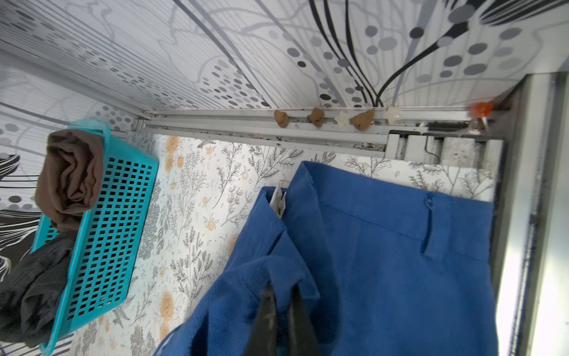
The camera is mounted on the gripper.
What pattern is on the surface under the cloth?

Grey sprigs and orange flowers

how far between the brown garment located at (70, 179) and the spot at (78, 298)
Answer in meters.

0.190 metres

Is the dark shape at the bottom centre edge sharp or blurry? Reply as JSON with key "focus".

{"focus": "blurry"}

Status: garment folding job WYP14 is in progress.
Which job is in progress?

The job in progress is WYP14.

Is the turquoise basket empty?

No, there are folded cloths in the basket.

